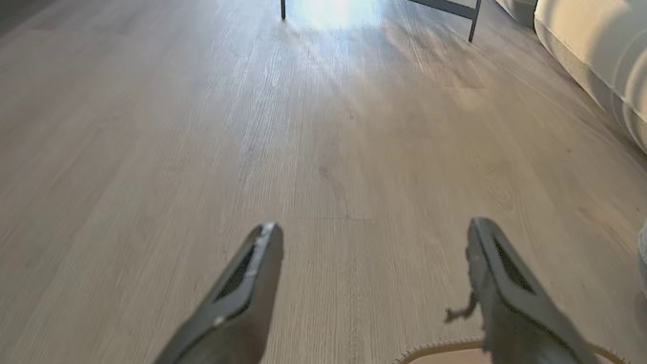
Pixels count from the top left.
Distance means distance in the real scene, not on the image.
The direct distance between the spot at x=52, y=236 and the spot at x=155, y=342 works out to 12.5in.
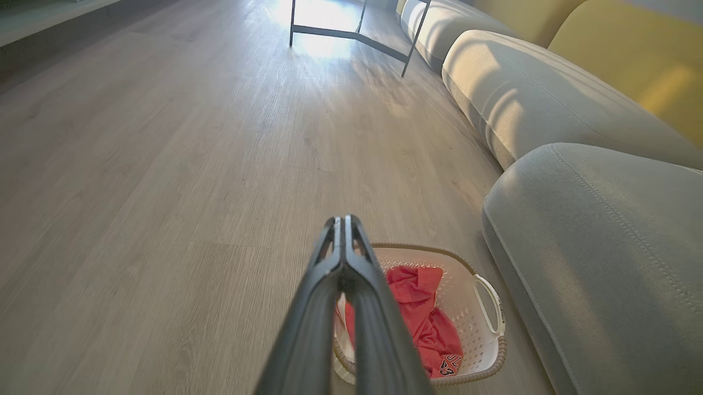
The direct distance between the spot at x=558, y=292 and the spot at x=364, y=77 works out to 53.0in.
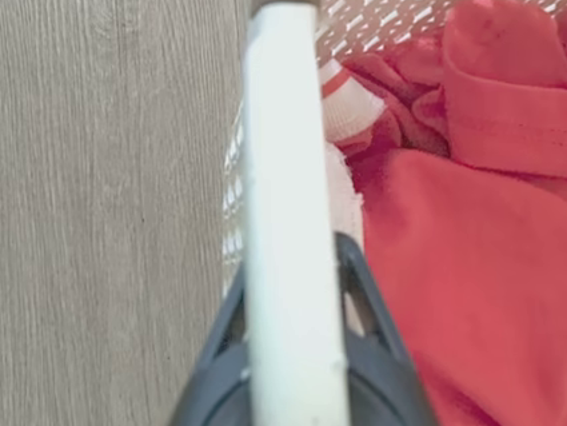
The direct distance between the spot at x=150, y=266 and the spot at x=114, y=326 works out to 1.8in.
